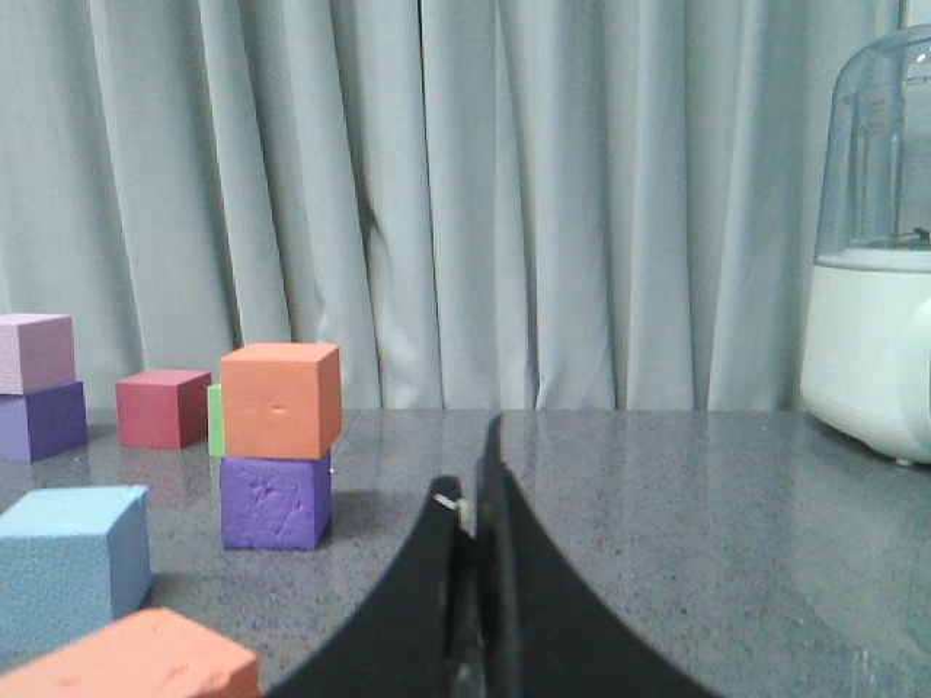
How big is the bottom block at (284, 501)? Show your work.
True span ≈ 6.9 cm
Endpoints: (222, 504), (331, 500)
Apparent span = √((331 − 222)² + (504 − 500)²) = 109 px
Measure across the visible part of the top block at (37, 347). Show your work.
True span ≈ 6.5 cm
Endpoints: (37, 314), (37, 390)
Apparent span = 390 − 314 = 76 px
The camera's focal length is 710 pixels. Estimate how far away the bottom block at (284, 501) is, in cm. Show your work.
Depth = focal length × true span / apparent span = 710 × 6.9 / 109 = 44.9 cm
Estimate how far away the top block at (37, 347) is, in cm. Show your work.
Depth = focal length × true span / apparent span = 710 × 6.5 / 76 = 60.7 cm
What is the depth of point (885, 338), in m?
0.602
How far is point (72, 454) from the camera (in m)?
0.641
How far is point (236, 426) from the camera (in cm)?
44.4
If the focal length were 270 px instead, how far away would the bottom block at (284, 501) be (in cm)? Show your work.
Depth = focal length × true span / apparent span = 270 × 6.9 / 109 = 17.1 cm
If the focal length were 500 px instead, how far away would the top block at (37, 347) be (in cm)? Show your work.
Depth = focal length × true span / apparent span = 500 × 6.5 / 76 = 42.8 cm
